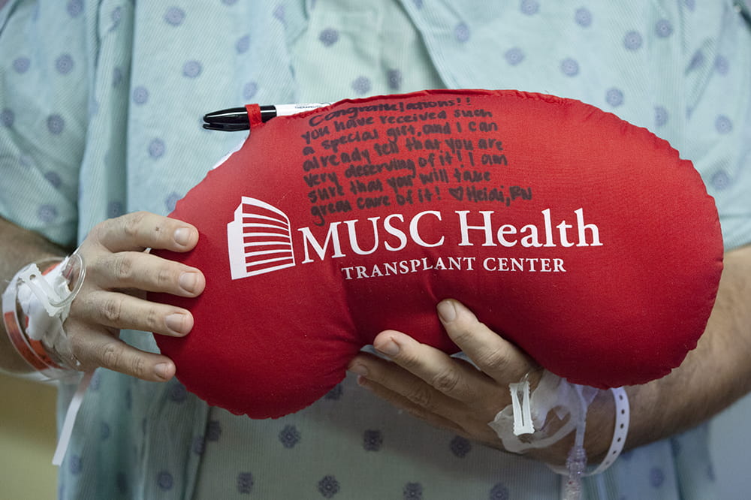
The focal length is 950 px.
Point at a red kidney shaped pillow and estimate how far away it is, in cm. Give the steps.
Location: (439, 234)
Opposite edges: (155, 252), (719, 225)
Size in pixels = √((719 - 155)² + (252 - 225)²) = 565 px
True size ≈ 34.8 cm
Distance = focal length × true size / size in pixels = 950 × 34.8 / 565 = 58.5 cm
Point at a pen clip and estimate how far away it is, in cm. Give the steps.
Location: (227, 120)
Opposite edges: (203, 121), (247, 118)
Size in pixels = √((247 - 203)² + (121 - 118)²) = 44 px
True size ≈ 2.9 cm
Distance = focal length × true size / size in pixels = 950 × 2.9 / 44 = 62.6 cm
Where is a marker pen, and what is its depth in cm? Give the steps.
Location: (242, 117)
Opposite edges: (203, 123), (330, 103)
Size in pixels = √((330 - 203)² + (123 - 103)²) = 129 px
True size ≈ 8.5 cm
Distance = focal length × true size / size in pixels = 950 × 8.5 / 129 = 62.6 cm
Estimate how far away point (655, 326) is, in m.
0.58
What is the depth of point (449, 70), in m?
0.76
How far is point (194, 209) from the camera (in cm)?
61.2
